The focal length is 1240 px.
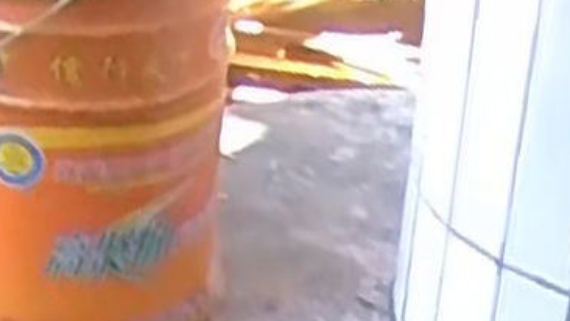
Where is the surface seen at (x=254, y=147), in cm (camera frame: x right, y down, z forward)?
(-3.7, -1.6, 150.8)

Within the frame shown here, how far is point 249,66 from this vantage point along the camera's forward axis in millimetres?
2274

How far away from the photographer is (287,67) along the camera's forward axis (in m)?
2.281

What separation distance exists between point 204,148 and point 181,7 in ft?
0.445

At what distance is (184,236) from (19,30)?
0.235 m

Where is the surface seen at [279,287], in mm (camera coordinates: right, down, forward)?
(-5, 123, 1204)

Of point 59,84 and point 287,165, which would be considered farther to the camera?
point 287,165

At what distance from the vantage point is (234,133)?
1.572 m

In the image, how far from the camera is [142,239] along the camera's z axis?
1038mm

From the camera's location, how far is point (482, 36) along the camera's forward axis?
900 millimetres

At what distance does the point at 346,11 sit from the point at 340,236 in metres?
0.933

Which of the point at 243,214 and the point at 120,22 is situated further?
the point at 243,214

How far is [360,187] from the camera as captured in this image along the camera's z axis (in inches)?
56.53

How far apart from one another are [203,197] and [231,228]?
0.679 feet

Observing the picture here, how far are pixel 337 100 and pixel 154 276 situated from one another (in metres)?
0.620

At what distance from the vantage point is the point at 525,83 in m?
0.887

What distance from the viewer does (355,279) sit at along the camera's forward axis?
123.2cm

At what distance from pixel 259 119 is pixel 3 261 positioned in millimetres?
603

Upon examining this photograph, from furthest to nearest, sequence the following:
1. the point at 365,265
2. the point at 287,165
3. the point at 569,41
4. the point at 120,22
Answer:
1. the point at 287,165
2. the point at 365,265
3. the point at 120,22
4. the point at 569,41

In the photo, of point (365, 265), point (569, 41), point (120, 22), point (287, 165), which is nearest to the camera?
point (569, 41)

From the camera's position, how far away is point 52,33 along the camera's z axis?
37.18 inches

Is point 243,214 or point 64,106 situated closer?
point 64,106

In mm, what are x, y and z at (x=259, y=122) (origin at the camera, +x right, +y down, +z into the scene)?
(-32, -49, 1576)
